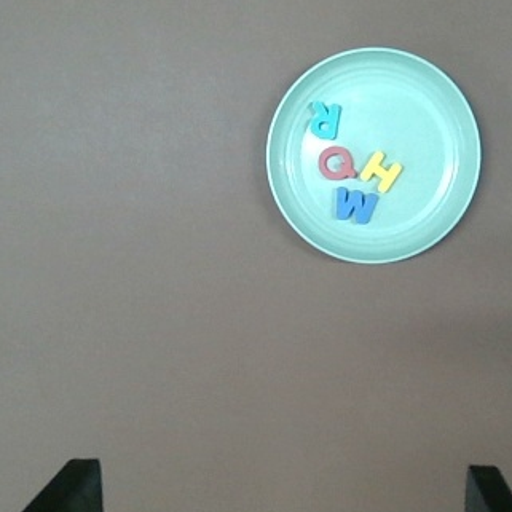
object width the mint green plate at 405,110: 198 millimetres
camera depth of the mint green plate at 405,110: 588 millimetres
